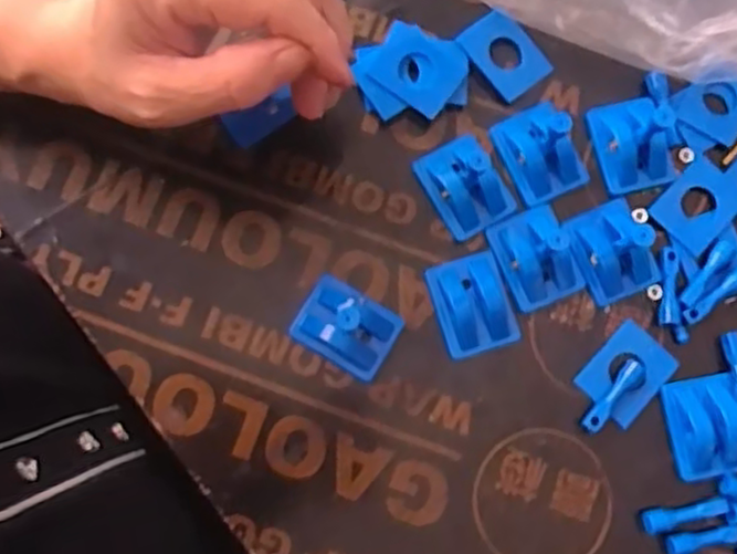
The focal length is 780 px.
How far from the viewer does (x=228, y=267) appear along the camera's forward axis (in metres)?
0.368

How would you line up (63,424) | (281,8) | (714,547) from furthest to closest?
(714,547) → (63,424) → (281,8)

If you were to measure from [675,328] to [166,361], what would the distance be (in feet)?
0.775

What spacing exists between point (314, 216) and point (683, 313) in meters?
0.179

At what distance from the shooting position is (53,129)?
380 millimetres

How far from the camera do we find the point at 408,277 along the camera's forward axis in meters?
0.369

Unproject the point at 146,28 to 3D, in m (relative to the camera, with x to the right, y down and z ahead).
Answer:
(-0.077, -0.086, 0.271)

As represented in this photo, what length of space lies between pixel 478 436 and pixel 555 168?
13.2cm

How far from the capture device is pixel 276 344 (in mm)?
361

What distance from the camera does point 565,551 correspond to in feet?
1.147

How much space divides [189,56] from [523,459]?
0.738 ft

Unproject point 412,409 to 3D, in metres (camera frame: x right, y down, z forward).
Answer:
(0.020, 0.061, 0.359)

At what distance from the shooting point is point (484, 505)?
35.3cm

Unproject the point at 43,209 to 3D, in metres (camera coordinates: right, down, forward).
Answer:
(-0.153, -0.032, 0.368)

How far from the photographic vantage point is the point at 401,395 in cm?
36.0

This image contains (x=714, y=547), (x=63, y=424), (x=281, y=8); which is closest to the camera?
(x=281, y=8)

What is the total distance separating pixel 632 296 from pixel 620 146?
0.235 feet

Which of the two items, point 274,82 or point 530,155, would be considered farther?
point 530,155

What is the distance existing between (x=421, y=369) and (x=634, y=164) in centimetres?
14.2

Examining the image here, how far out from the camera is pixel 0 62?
0.313m

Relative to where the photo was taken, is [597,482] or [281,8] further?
[597,482]

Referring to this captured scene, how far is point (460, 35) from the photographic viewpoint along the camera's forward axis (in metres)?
0.382
